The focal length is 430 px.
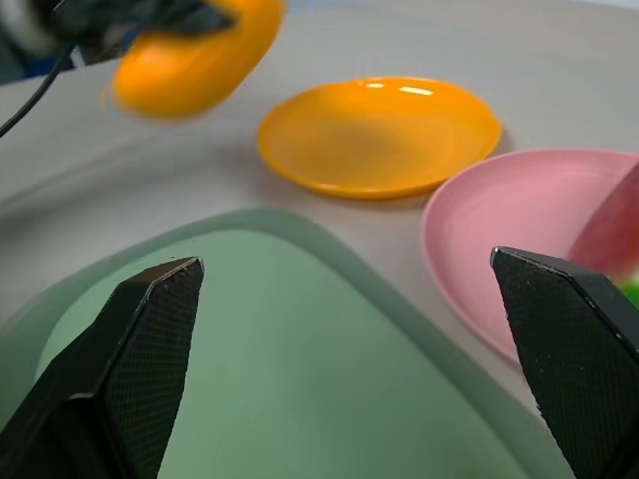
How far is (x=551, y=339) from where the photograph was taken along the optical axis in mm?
80

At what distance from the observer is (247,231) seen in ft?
0.949

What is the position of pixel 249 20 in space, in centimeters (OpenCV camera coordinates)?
(-3.7, -11.6, 22.5)

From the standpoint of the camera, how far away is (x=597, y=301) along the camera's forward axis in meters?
0.070

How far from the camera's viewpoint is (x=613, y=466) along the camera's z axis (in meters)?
0.064

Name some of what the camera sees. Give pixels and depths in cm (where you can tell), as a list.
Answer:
- tray (291, 382)
- mango (199, 50): 22.2 cm
- yellow plate (379, 132)

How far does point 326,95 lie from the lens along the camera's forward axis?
442 mm

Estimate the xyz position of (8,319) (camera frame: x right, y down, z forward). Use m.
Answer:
(-0.190, 0.049, 0.255)

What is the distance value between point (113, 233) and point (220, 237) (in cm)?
9.0

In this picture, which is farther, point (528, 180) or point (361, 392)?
point (528, 180)

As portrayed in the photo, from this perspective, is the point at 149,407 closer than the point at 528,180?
Yes

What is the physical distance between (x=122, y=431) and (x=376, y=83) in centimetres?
44.1

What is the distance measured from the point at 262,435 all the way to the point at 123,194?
9.86 inches

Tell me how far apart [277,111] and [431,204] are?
0.207 m

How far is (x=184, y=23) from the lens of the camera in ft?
0.711

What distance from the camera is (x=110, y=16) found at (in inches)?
8.98

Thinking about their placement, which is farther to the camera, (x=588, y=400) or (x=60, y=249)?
(x=60, y=249)

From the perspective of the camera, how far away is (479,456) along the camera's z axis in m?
0.167
